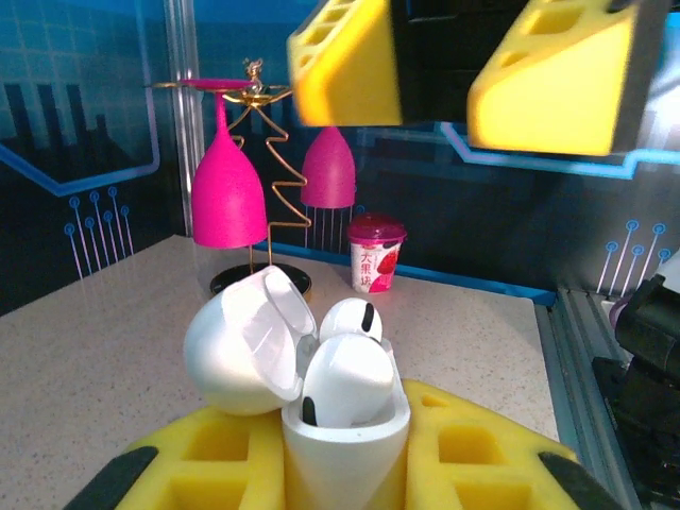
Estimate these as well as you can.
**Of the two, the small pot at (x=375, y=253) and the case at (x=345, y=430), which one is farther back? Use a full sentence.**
Between the small pot at (x=375, y=253) and the case at (x=345, y=430), the one lying at greater depth is the small pot.

